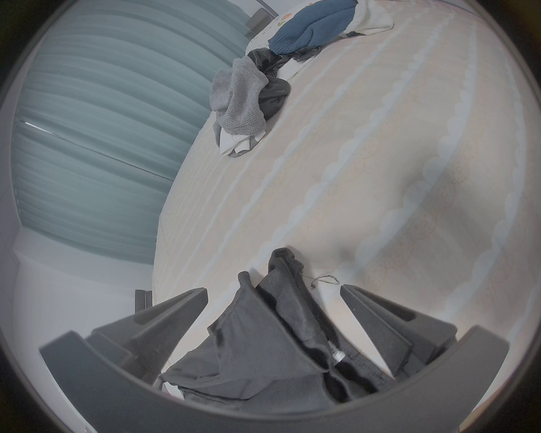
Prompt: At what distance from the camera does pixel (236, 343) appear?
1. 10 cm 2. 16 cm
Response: 2. 16 cm

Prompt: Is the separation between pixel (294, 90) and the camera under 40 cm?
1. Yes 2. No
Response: 1. Yes

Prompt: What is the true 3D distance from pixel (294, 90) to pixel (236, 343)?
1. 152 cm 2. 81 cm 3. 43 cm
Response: 3. 43 cm

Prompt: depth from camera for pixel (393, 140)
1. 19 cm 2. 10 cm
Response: 2. 10 cm

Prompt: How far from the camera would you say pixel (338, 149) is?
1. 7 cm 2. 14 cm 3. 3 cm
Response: 2. 14 cm

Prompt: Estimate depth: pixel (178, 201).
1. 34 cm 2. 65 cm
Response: 2. 65 cm

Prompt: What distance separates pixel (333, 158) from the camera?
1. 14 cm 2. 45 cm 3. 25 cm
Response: 1. 14 cm

